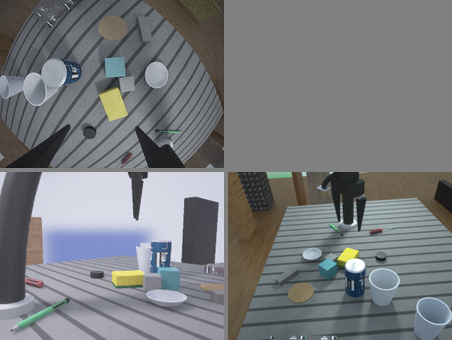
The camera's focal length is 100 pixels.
I'm trying to tell which is farther from the camera, the cap at (89, 132) or point (203, 20). Tell me briefly. -> Probably point (203, 20).
Is the bowl at (156, 74) more than 20 cm from where the picture was taken? -> yes
Depth of the coaster at (112, 28) from the viewer? Round it. Tell me briefly. -> Somewhere near 29 cm.
I need the depth offset of the cube at (126, 83) relative to the can at (60, 73), please. Round it. Tell me briefly. -> Something like 9 cm.
how far away is the block at (115, 67) from the camera in this shot
Round it. Tell me briefly. -> Close to 26 cm.
